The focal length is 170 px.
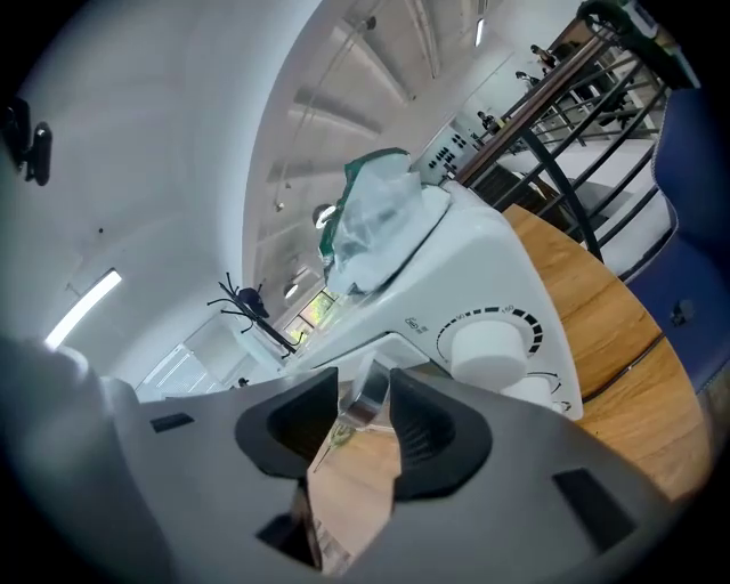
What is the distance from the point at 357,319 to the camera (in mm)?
101

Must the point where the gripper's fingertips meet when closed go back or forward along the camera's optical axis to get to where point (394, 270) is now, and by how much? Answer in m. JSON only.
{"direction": "back", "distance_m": 0.022}

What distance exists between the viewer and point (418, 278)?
7.0 centimetres

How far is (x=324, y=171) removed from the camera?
403.1 centimetres

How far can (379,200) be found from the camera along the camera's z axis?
0.081 meters

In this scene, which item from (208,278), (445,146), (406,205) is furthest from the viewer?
(445,146)

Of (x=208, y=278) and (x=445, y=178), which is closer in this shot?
(x=208, y=278)

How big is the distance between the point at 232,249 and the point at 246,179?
98.6cm

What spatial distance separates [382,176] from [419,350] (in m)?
0.103

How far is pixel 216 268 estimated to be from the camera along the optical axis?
7.407 ft

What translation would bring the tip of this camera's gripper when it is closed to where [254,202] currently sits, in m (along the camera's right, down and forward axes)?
(-0.958, -0.786, 1.139)

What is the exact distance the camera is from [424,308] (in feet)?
0.251

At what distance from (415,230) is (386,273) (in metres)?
0.026

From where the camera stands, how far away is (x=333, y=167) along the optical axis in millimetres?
4155

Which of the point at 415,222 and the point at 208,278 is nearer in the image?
the point at 415,222

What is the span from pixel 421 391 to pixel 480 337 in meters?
0.038

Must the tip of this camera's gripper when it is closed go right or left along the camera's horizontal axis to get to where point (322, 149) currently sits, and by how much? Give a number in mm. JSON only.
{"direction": "left", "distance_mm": 1038}

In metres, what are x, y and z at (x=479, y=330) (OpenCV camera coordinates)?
(0.049, 0.019, 0.066)

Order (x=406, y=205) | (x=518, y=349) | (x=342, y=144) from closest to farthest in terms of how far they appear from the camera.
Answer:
(x=518, y=349) < (x=406, y=205) < (x=342, y=144)

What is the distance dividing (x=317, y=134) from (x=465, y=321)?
440.9 cm

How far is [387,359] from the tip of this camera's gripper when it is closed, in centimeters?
2.1

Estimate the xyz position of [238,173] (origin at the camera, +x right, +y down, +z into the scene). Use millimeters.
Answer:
(-982, -872, 999)

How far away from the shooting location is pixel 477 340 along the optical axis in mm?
65

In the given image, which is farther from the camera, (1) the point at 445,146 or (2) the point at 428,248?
(1) the point at 445,146

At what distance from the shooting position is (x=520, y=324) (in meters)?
0.060

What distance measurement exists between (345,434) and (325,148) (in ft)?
15.923

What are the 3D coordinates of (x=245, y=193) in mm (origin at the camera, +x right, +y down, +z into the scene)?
(-952, -740, 1092)
